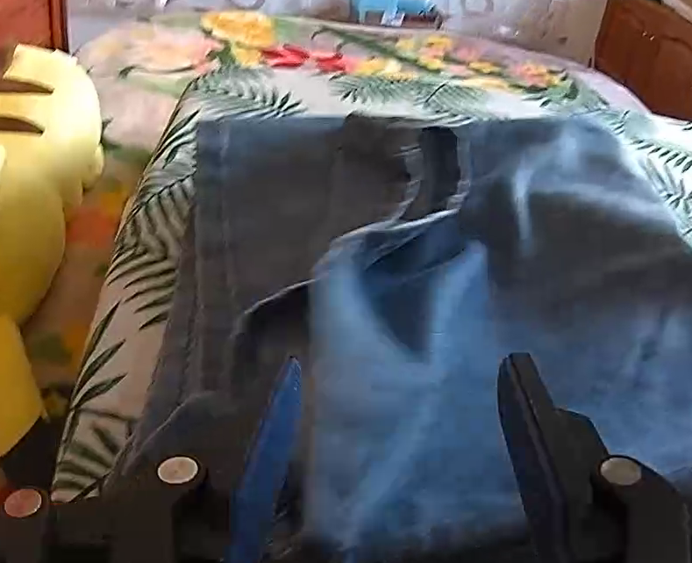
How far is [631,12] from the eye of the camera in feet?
5.530

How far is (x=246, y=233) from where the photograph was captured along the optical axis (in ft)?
0.812

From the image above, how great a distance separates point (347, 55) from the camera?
44.75 inches

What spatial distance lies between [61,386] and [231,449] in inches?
16.79

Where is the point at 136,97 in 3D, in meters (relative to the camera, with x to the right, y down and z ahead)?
(-0.338, -0.284, 0.786)

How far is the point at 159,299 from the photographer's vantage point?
9.37 inches

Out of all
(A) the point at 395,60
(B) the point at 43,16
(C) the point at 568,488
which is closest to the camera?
(C) the point at 568,488

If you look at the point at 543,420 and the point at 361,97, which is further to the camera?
the point at 361,97

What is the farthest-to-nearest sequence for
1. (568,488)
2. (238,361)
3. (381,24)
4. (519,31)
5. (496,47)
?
(519,31) > (381,24) > (496,47) > (238,361) > (568,488)

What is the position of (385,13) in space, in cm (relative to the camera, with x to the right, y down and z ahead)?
(12.2, -91.0, 170.1)

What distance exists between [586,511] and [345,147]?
22.6 cm

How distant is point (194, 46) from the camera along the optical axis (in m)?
1.024

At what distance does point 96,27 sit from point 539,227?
2038 mm

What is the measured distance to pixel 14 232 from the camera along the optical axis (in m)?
0.423

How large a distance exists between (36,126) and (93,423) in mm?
419

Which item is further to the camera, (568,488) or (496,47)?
(496,47)

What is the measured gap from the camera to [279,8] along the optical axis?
70.31 inches

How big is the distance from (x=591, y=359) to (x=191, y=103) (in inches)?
12.99

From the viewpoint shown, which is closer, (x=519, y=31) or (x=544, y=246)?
(x=544, y=246)

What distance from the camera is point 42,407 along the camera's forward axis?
409 millimetres

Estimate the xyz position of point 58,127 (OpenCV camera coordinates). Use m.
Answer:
(-0.308, -0.154, 0.503)

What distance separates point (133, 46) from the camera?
38.46 inches

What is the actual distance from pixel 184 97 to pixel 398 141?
0.695 ft
